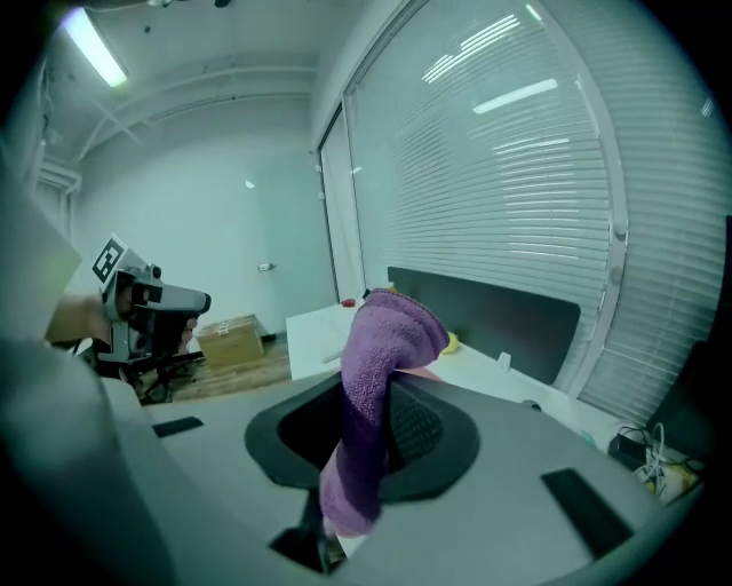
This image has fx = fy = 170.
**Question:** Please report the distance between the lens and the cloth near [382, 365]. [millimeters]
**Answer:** 92mm

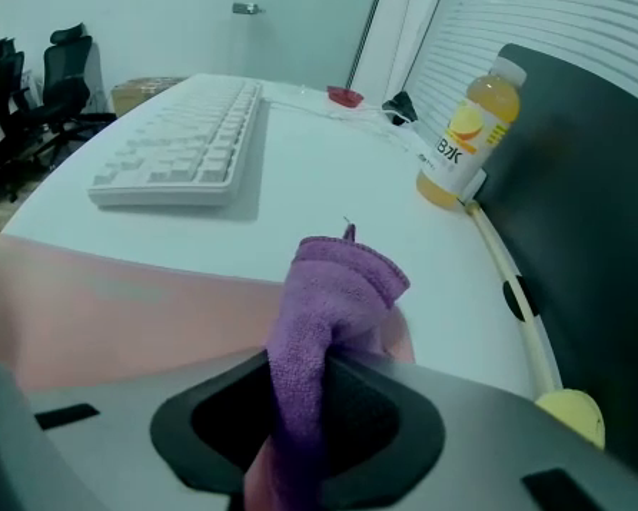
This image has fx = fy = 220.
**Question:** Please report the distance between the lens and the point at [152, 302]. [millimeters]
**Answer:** 114mm

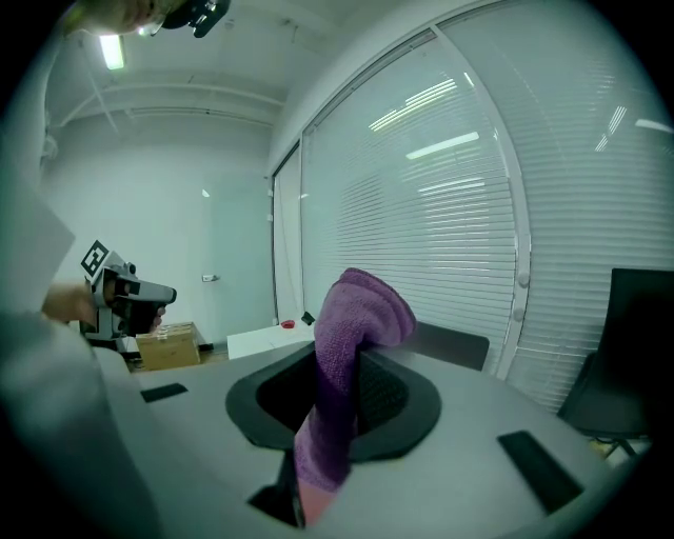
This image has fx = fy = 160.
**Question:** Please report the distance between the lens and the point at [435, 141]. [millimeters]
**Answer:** 429mm

